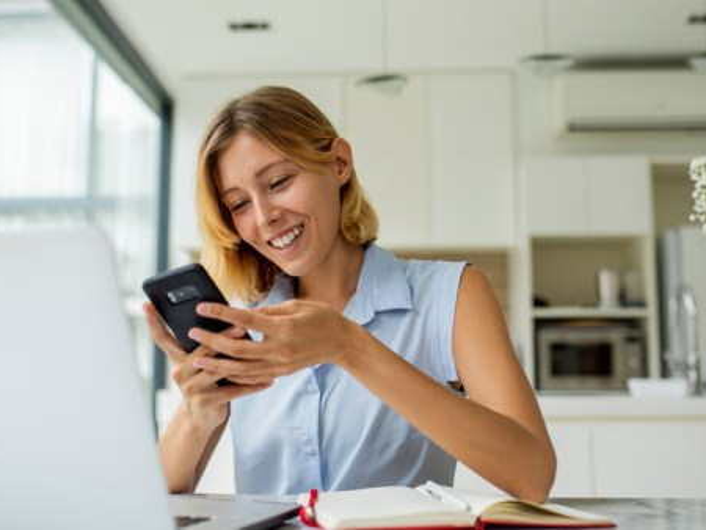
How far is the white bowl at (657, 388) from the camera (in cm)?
331.4
